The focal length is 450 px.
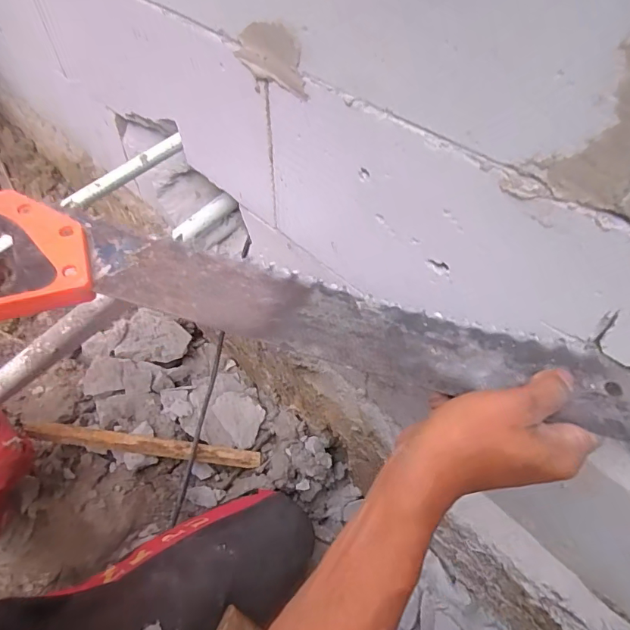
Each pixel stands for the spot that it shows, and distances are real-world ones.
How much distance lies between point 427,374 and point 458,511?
1.066 feet

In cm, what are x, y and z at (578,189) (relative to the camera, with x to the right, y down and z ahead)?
(15.5, -7.4, 28.2)

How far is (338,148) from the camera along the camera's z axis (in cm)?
41.3

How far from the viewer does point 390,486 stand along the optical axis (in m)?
0.286

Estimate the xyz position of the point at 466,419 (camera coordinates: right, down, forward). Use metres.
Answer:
(0.092, 0.064, 0.283)

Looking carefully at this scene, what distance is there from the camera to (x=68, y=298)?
0.329 metres

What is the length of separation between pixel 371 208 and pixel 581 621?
0.498m

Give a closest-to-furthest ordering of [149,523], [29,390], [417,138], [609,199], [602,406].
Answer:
[609,199], [602,406], [417,138], [149,523], [29,390]

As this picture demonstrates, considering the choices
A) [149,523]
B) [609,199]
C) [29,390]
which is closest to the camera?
[609,199]

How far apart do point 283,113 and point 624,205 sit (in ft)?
0.968

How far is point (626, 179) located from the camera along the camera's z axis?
0.260 metres

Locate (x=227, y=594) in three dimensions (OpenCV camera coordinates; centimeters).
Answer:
(-10.6, 33.8, 53.1)

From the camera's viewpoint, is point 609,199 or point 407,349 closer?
point 609,199

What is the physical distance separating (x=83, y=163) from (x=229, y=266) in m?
0.905

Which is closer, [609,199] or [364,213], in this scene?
[609,199]

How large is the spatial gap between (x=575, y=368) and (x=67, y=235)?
384 mm

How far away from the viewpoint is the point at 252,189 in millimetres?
578

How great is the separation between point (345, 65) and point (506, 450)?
29.7 centimetres

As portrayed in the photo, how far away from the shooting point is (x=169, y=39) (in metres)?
0.512

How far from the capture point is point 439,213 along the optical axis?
368 mm

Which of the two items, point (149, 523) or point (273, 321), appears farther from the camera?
point (149, 523)

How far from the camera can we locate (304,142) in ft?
1.450

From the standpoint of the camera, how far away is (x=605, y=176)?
26.9 centimetres
